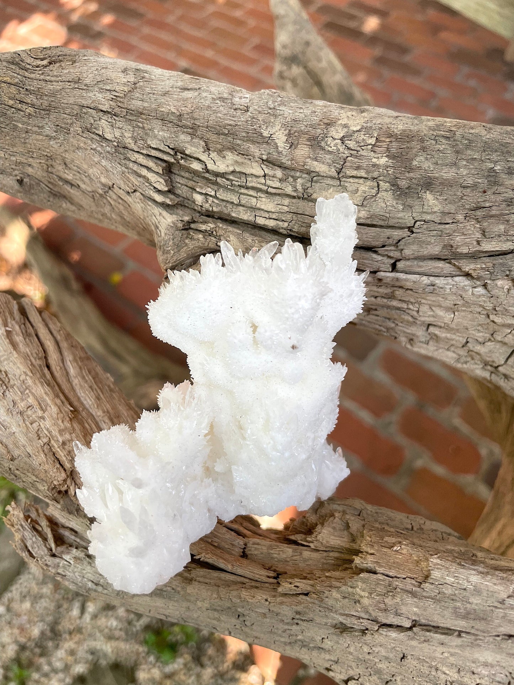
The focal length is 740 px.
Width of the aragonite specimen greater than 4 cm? Yes.
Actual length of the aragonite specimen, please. Roughly 13.5 cm.
